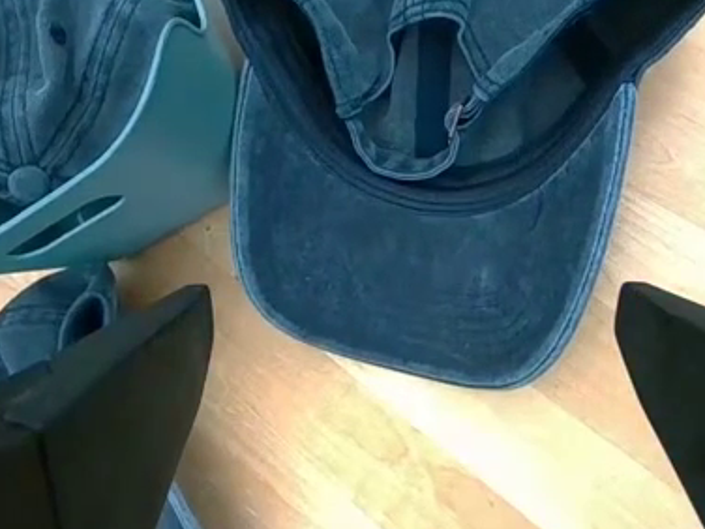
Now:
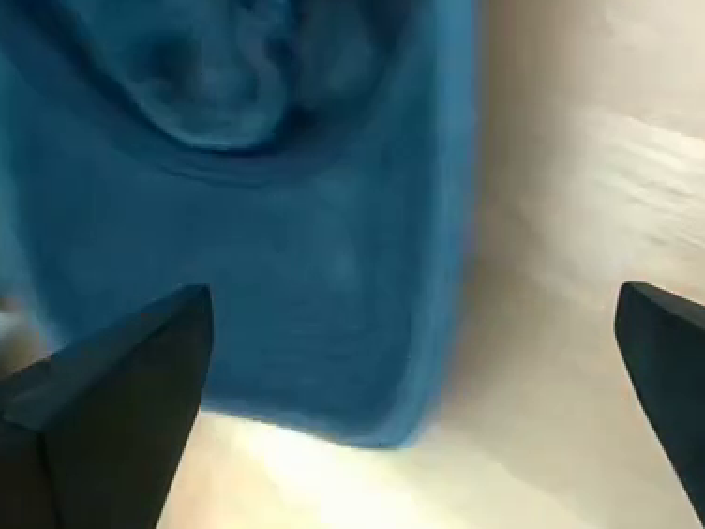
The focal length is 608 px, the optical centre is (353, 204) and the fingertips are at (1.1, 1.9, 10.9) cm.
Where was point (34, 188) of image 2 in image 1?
[264, 182]
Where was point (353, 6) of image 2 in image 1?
[513, 111]
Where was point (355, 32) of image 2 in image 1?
[510, 128]
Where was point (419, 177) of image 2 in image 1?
[557, 227]
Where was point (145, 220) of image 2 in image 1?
[333, 218]
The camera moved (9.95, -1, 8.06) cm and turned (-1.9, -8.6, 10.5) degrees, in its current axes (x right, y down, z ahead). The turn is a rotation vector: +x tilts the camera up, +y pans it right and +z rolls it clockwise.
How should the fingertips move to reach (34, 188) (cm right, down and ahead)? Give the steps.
Same point in image 1: (264, 182)
Lens distortion: small
Corrected for the turn = (264, 182) rotated by (1.9, 8.6, -10.5) degrees = (351, 170)
Shift in x = 351 - 34 = 317 px
Pixels from centre = 351 - 353 = -2 px
Depth = (focal length × move right - pixels from centre × move ahead) / shift = (608 × 9.95 - (-2) × 8.06) / 317 = (6049.6 - (-16.12)) / 317 = 6065.72 / 317 = 19.1 cm
Right of the camera = (x - centre x) × depth / focal length = (34 - 353) × 19.1 / 608 = -10.0 cm
Down from the camera = (y - centre y) × depth / focal length = (188 - 204) × 19.1 / 608 = -0.5 cm
Offset = (right, down, depth) - fingertips = (-10.0, -0.5, 19.1) - (1.1, 1.9, 10.9) = (-11.1, -2.4, 8.2) cm
Between the fingers? no
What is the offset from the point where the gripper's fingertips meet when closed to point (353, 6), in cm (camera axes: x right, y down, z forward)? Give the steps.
Same point in image 1: (513, 111)
Lens distortion: small
Corrected for the turn = (513, 111) rotated by (1.9, 8.6, -10.5) degrees = (593, 47)
Shift in x = 593 - 353 = 240 px
Pixels from centre = 593 - 353 = 240 px
Depth = (focal length × move right - pixels from centre × move ahead) / shift = (608 × 9.95 - 240 × 8.06) / 240 = (6049.6 - 1934.4) / 240 = 4115.2 / 240 = 17.1 cm
Right of the camera = (x - centre x) × depth / focal length = (353 - 353) × 17.1 / 608 = 0.0 cm
Down from the camera = (y - centre y) × depth / focal length = (6 - 204) × 17.1 / 608 = -5.6 cm
Offset = (right, down, depth) - fingertips = (0.0, -5.6, 17.1) - (1.1, 1.9, 10.9) = (-1.1, -7.5, 6.2) cm
Between the fingers? no
